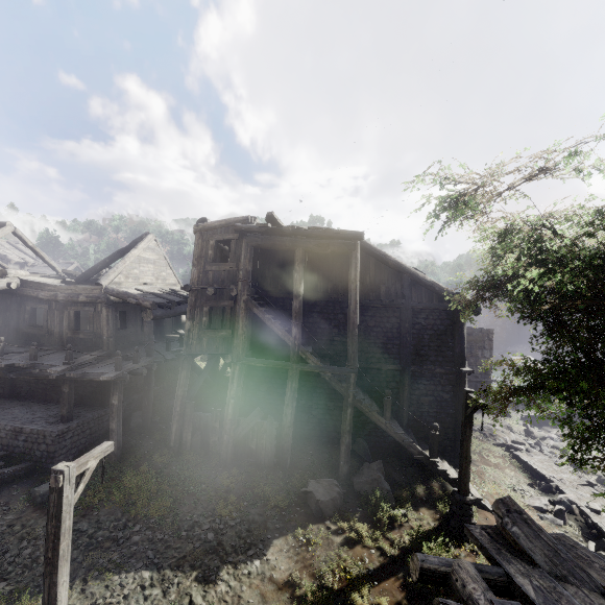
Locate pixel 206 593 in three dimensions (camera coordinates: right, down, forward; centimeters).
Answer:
(-251, 753, 853)

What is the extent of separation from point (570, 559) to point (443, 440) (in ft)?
38.9

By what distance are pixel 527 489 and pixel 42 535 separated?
18611mm

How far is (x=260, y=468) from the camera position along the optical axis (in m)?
13.3

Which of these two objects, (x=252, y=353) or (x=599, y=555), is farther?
(x=252, y=353)

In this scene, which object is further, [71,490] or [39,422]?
[39,422]

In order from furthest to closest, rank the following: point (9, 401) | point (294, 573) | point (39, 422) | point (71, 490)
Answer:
1. point (9, 401)
2. point (39, 422)
3. point (294, 573)
4. point (71, 490)

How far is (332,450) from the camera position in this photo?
49.0 ft

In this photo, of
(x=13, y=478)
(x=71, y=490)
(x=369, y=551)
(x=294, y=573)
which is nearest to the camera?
(x=71, y=490)

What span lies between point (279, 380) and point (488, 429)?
1422 cm

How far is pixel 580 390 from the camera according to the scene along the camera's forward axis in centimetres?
782

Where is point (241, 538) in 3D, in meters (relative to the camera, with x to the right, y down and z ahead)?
(-1.88, 7.28, 10.17)

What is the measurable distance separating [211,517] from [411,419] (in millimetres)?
9315

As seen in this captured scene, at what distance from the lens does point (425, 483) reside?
13.8 meters

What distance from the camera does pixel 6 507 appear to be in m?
10.4

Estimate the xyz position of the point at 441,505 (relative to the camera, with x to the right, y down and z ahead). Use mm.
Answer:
(5073, 7432, 12331)

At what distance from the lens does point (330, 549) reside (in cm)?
1015

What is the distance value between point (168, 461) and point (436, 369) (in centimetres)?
1207

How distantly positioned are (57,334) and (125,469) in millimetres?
7521

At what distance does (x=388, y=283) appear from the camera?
1574 centimetres

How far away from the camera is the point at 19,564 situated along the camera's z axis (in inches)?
344

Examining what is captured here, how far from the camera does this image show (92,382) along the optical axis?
15.4 meters

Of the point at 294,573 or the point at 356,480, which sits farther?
the point at 356,480
